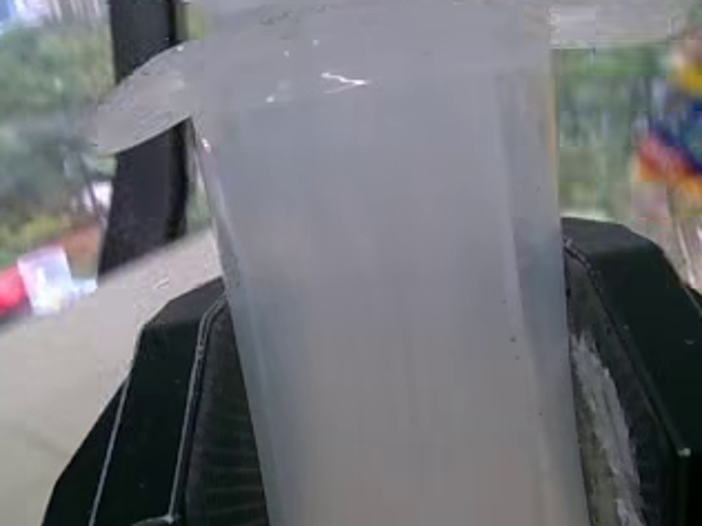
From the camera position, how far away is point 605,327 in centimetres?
7.5

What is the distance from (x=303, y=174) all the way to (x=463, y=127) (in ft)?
0.046

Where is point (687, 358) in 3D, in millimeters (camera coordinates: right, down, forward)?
(26, 7, 68)

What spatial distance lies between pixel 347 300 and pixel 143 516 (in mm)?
26

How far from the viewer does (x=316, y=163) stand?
0.075m

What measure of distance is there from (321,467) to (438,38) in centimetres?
4.0

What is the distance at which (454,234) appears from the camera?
0.076 meters

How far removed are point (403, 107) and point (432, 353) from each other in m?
0.022

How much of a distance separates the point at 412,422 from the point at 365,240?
17 millimetres

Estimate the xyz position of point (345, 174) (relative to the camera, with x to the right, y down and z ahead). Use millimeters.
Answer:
(-1, -7, 74)

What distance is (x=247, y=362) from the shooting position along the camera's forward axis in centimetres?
8.4

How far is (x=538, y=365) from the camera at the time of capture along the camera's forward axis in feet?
0.271

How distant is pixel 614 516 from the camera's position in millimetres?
77

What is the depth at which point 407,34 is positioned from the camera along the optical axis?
0.236ft

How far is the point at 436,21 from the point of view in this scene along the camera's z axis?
7.2cm

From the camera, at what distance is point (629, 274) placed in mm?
79

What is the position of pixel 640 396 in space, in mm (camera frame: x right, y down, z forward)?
(21, 10, 67)
